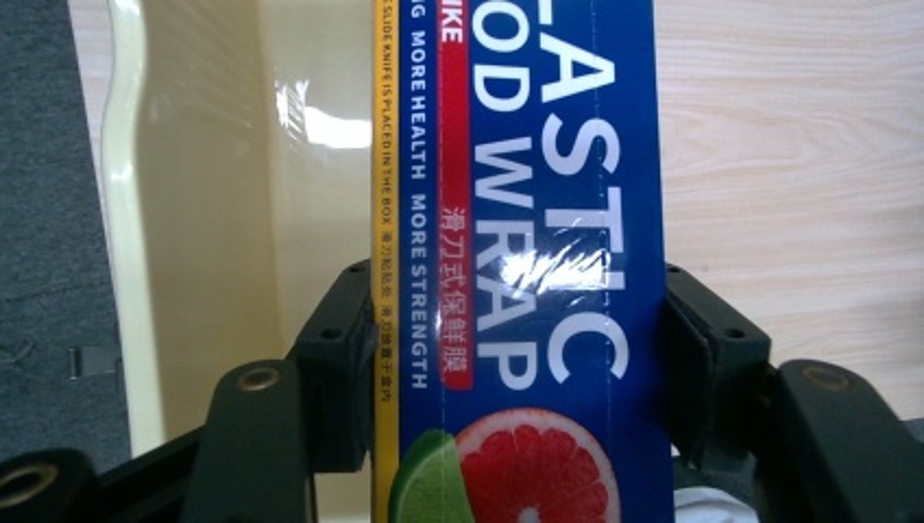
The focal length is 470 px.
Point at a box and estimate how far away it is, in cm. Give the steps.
Pixel: (517, 251)
Endpoints: (373, 261), (663, 261)
Apparent size = 663 - 373 = 290 px
Actual size: about 5.3 cm
Distance = focal length * actual size / apparent size = 470 * 5.3 / 290 = 8.6 cm
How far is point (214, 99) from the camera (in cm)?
21.4
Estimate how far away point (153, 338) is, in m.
0.154
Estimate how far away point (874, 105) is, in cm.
37.3
